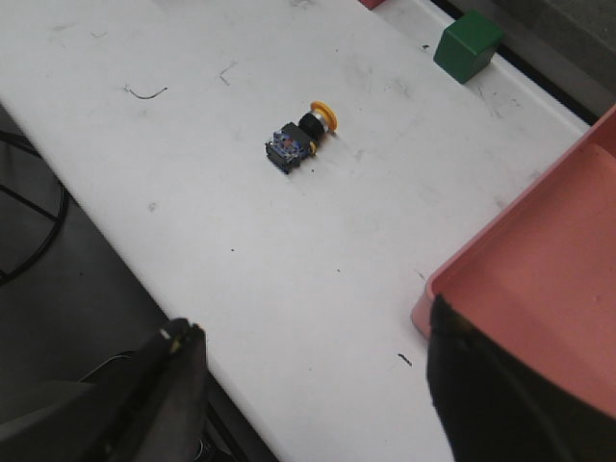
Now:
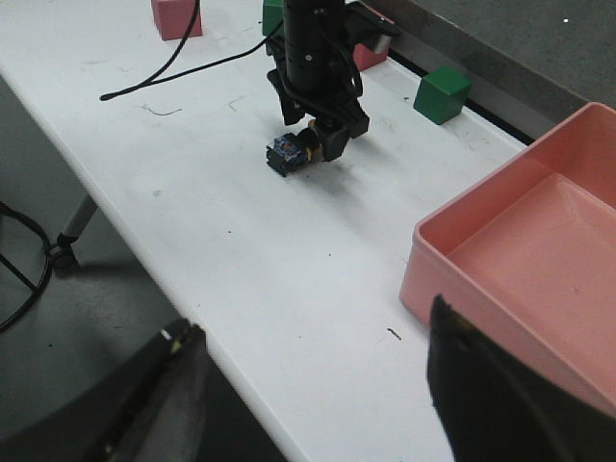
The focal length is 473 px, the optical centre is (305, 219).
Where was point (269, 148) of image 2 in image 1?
[268, 145]
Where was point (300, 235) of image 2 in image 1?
[307, 247]
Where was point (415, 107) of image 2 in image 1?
[436, 60]
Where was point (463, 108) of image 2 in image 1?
[493, 56]
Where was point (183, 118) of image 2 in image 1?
[170, 102]
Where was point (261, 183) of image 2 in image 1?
[262, 183]
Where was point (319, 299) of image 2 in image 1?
[328, 324]
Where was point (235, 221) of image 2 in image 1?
[237, 236]
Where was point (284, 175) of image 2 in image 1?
[286, 172]
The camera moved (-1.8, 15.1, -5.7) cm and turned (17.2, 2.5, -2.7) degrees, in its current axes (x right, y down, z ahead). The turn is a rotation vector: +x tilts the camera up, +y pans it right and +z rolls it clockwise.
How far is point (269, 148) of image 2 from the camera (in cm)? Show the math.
In image 1: (268, 145)
Lens distortion: small
Corrected for the turn = (268, 145) rotated by (-17.2, -2.5, 2.7) degrees = (247, 286)
Shift in y = 286 - 148 = 138 px
Pixels from centre = 286 - 219 = 67 px
Depth = (focal length · move down - pixels from centre · move ahead) / shift = (473 · 15.1 - 67 · (-5.7)) / 138 = (7142.3 - (-381.9)) / 138 = 7524.2 / 138 = 54.5 cm
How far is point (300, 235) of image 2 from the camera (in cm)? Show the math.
In image 1: (307, 247)
Lens distortion: small
Corrected for the turn = (307, 247) rotated by (-17.2, -2.5, 2.7) degrees = (281, 396)
Shift in y = 396 - 235 = 161 px
Pixels from centre = 396 - 219 = 177 px
Depth = (focal length · move down - pixels from centre · move ahead) / shift = (473 · 15.1 - 177 · (-5.7)) / 161 = (7142.3 - (-1008.9)) / 161 = 8151.2 / 161 = 50.6 cm
